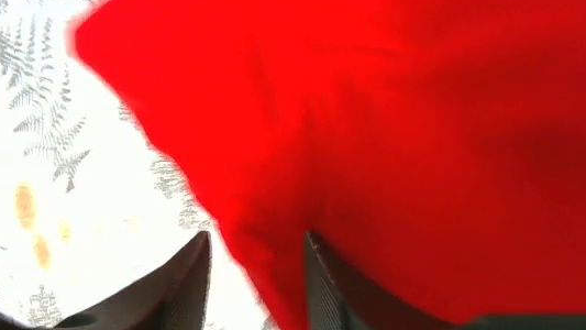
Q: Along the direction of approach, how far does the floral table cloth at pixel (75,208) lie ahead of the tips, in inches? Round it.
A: Around 4 in to go.
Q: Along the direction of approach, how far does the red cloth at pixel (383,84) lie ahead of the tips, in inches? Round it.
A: Around 1 in to go.
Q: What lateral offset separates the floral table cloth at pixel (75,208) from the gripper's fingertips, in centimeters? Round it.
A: It comes to 12 cm to the left.
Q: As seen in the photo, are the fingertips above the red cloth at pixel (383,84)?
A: No.
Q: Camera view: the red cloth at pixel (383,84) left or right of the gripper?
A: Confirmed: right.
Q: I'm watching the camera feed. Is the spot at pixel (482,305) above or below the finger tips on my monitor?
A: In the photo, the spot at pixel (482,305) is below the finger tips.
